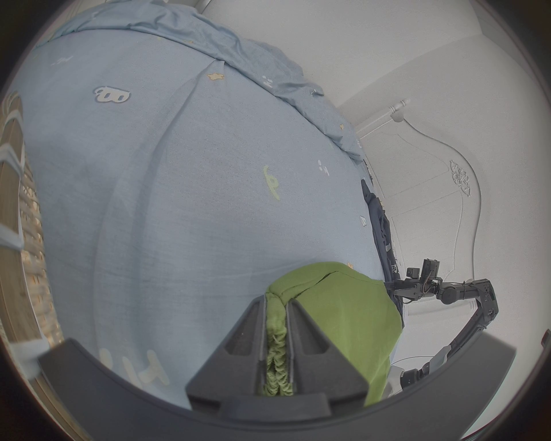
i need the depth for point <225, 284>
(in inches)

That's 4.4 in.

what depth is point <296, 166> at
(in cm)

That's 25.4 cm.

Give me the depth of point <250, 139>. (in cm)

Looks like 19.6 cm.

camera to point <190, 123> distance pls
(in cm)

Around 13.7 cm.

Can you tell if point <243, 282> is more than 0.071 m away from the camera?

Yes

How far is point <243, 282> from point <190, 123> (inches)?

Just about 7.1 in.

